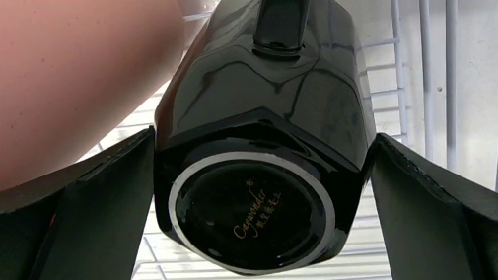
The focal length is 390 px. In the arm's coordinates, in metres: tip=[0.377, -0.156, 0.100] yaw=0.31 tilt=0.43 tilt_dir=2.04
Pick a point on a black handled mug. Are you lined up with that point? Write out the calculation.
Black handled mug: pixel (266, 127)
Where the gripper would land: (264, 139)
Offset right in the picture ≈ 0.006 m
Offset up in the picture ≈ 0.031 m
Picture right, in the arm's axes = (cos(yaw), sin(yaw)) = (cos(0.31), sin(0.31)) = (0.952, 0.305)
Picture up, in the arm's axes = (-sin(yaw), cos(yaw)) = (-0.305, 0.952)
Move = offset right × picture right + offset up × picture up = 0.006 × (0.952, 0.305) + 0.031 × (-0.305, 0.952) = (-0.004, 0.031) m
Goal = tip + move = (0.377, -0.156) + (-0.004, 0.031) = (0.373, -0.125) m
Distance to move = √((-0.004)² + 0.031²) = 0.031 m
Lined up (within 0.02 m)? 0.031 ≥ 0.02, so no
